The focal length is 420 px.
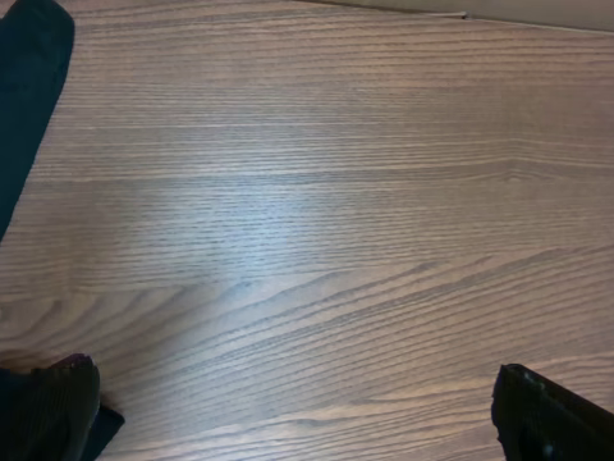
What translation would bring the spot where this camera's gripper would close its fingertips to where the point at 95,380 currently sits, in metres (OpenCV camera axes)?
(-0.047, 0.001, 0.001)

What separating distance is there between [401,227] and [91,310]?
0.927ft

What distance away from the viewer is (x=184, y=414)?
335mm

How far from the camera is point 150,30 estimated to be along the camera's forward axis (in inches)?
13.57

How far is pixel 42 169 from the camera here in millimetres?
313

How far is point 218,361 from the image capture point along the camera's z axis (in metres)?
0.35

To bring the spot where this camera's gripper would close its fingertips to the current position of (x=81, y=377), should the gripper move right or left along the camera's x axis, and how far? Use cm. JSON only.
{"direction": "left", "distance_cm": 4.6}

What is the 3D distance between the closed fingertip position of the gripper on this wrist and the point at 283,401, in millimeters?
291

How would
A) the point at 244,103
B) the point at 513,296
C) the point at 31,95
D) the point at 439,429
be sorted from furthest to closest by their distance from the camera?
the point at 513,296 > the point at 439,429 > the point at 244,103 > the point at 31,95

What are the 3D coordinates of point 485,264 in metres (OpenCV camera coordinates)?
(0.187, 0.035, 0.437)

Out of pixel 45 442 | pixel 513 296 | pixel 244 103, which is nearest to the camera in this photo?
pixel 45 442

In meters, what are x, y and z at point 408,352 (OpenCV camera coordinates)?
(0.098, 0.118, 0.403)

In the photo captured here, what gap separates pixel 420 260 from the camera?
0.41 metres

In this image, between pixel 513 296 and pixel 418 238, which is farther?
pixel 513 296

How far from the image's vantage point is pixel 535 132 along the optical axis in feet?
1.54

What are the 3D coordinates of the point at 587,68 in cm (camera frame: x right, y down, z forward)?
(33.8, -19.5, 50.2)

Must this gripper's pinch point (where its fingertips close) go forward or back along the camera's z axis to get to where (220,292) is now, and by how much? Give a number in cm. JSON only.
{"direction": "forward", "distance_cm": 25.5}

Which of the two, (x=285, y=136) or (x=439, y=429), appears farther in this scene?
(x=439, y=429)

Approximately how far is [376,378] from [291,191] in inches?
7.56

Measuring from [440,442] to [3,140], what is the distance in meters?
0.46

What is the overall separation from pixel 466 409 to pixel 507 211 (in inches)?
8.26

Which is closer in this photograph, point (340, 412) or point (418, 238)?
point (340, 412)

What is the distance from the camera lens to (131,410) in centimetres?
32.3

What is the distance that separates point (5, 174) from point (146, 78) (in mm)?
130

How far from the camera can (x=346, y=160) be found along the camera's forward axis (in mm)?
394

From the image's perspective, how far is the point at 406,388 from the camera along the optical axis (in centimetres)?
40.0

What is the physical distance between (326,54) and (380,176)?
0.13 meters
